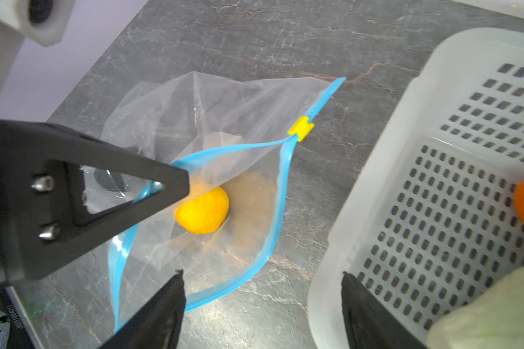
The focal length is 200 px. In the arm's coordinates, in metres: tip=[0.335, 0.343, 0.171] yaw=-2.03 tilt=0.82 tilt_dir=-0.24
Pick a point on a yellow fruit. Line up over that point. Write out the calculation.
Yellow fruit: pixel (203, 212)
Spot straight below the gripper: (291, 259)
Gap right in the picture: about -0.092 m
Gap up in the picture: about 0.049 m
Picture right, in the arm's axes = (cos(yaw), sin(yaw)) = (cos(-2.03), sin(-2.03)) = (-0.443, -0.896)
Picture up, in the arm's axes = (-sin(yaw), cos(yaw)) = (0.896, -0.443)
Move = gap right * picture right + gap up * picture up = -0.092 * (-0.443, -0.896) + 0.049 * (0.896, -0.443) = (0.085, 0.061) m
Goal = tip + move = (0.335, 0.343) + (0.085, 0.061) = (0.420, 0.404) m
Distance to move = sqrt(0.085^2 + 0.061^2) = 0.105 m
Lined up to begin with (within 0.02 m)? 0.105 >= 0.02, so no
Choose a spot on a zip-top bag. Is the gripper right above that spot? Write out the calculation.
Zip-top bag: pixel (220, 105)
Spot straight below the gripper: (291, 259)
Gap right in the picture: about -0.102 m
Gap up in the picture: about 0.215 m
Picture right, in the arm's axes = (cos(yaw), sin(yaw)) = (cos(-2.03), sin(-2.03)) = (-0.443, -0.896)
Picture up, in the arm's axes = (-sin(yaw), cos(yaw)) = (0.896, -0.443)
Move = gap right * picture right + gap up * picture up = -0.102 * (-0.443, -0.896) + 0.215 * (0.896, -0.443) = (0.238, -0.004) m
Goal = tip + move = (0.335, 0.343) + (0.238, -0.004) = (0.573, 0.339) m
Distance to move = sqrt(0.238^2 + (-0.004)^2) = 0.238 m
Lined up (within 0.02 m)? 0.238 >= 0.02, so no
